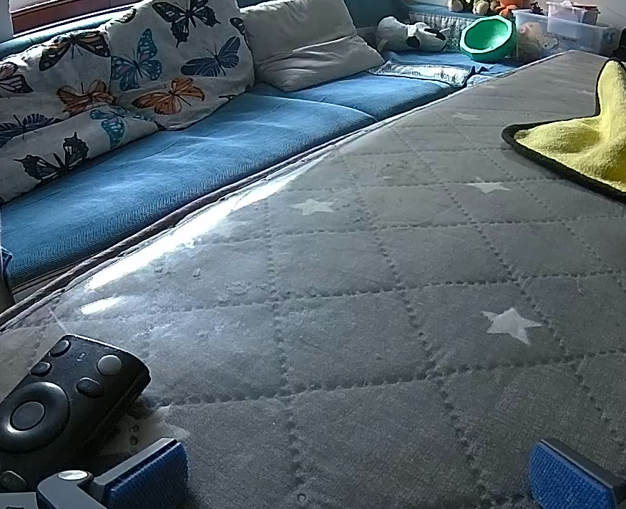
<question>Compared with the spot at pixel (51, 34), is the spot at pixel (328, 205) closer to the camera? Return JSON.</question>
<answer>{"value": true}</answer>
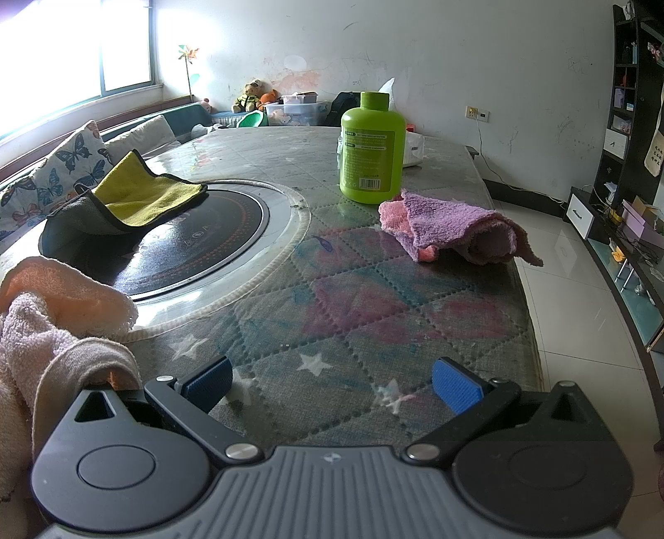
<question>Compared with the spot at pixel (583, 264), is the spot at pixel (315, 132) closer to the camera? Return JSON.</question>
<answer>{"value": true}</answer>
